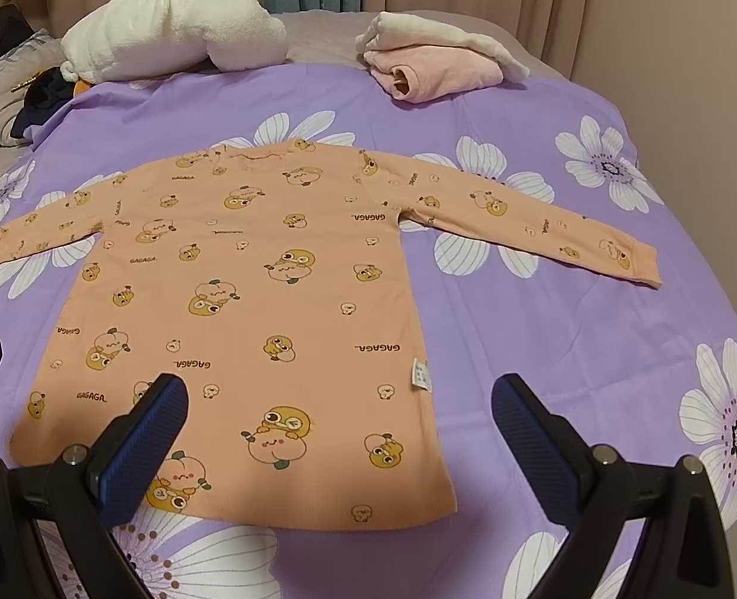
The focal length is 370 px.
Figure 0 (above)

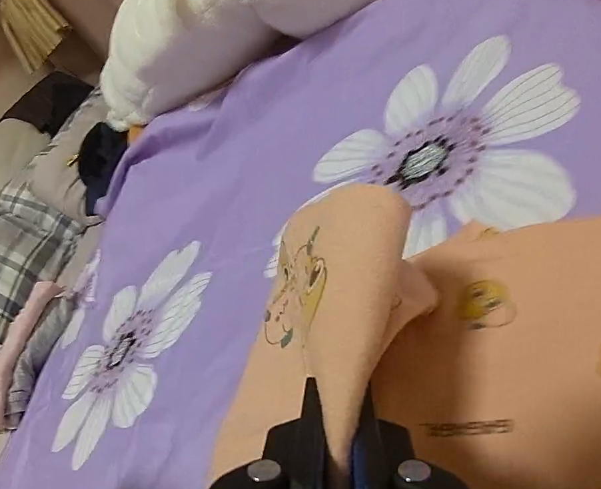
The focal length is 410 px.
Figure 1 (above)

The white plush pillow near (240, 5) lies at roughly 39cm from the camera.
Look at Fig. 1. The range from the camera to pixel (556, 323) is 13cm.
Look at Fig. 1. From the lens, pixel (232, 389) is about 24cm away.
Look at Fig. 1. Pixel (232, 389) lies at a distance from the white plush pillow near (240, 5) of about 39cm.
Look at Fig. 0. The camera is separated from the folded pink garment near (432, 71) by 48cm.
